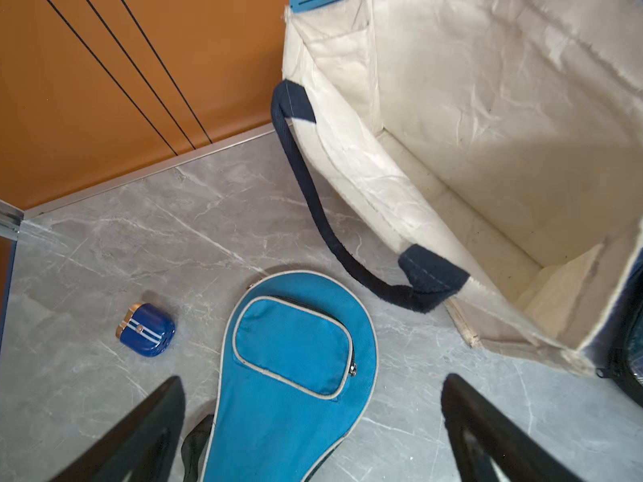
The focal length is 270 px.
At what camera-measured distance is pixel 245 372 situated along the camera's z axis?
1.053ft

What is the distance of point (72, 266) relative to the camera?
17.32 inches

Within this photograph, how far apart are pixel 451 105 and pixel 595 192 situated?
162mm

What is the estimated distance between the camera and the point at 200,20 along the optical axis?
0.360m

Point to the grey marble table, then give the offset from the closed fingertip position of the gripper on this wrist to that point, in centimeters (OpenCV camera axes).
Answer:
[104,251], offset (-36.2, -3.3, 34.9)

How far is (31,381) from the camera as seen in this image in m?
0.380

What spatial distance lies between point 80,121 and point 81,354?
13.18 inches

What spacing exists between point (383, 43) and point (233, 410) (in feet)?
1.455

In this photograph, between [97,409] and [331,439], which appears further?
[97,409]

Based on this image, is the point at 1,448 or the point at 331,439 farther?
the point at 1,448

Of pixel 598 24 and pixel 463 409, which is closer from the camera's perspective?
pixel 463 409

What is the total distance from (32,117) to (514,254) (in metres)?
0.708

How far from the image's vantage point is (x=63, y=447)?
1.137 ft

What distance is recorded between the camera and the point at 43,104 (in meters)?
0.377

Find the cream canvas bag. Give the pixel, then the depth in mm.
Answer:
(522, 124), 265 mm

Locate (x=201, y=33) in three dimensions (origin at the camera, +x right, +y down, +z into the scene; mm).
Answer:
(-170, -276, 374)

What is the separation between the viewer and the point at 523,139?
272 millimetres

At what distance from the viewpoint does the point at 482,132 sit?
306 millimetres

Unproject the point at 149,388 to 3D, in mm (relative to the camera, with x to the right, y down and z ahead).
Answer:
(-234, 187, 363)
